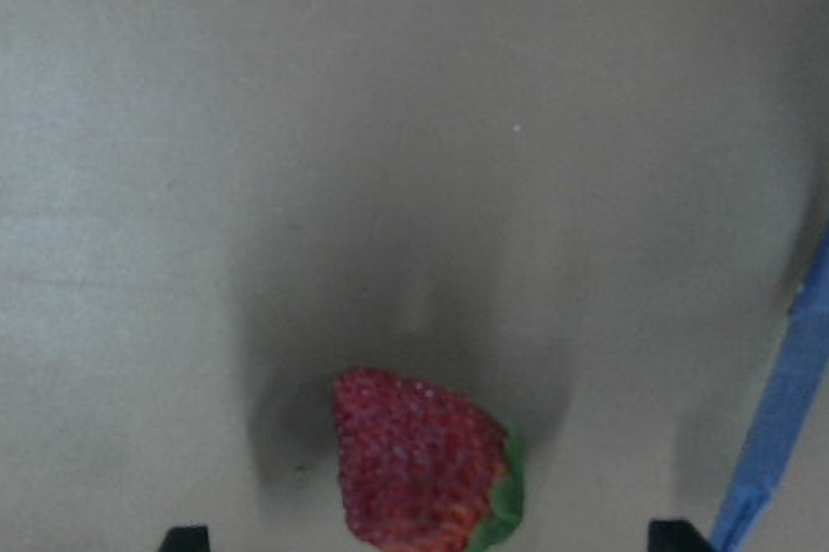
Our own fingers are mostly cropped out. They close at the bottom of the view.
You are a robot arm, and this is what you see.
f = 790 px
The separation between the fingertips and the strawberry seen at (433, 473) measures 39 mm.
